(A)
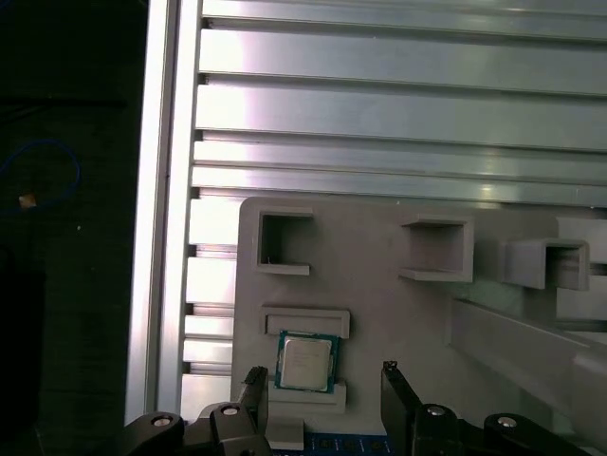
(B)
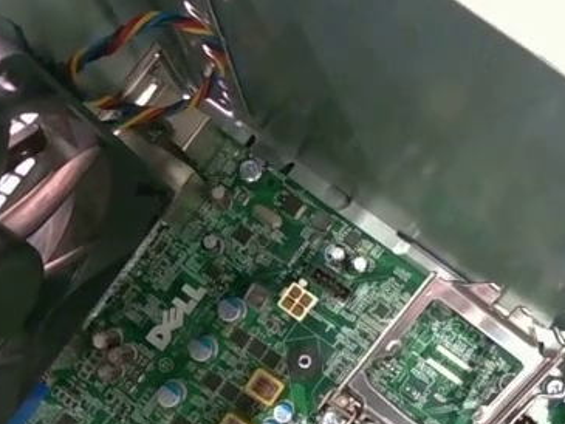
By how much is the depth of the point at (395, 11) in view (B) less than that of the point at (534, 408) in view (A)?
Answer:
15.8 cm.
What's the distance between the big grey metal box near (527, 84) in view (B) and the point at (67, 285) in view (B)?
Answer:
12.4 cm.
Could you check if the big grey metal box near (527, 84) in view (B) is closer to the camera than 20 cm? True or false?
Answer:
True.
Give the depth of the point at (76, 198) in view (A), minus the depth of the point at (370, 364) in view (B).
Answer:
90.2 cm.
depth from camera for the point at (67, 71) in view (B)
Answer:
14.7 cm.
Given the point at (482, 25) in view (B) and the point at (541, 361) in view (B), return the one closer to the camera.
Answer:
The point at (482, 25) in view (B).
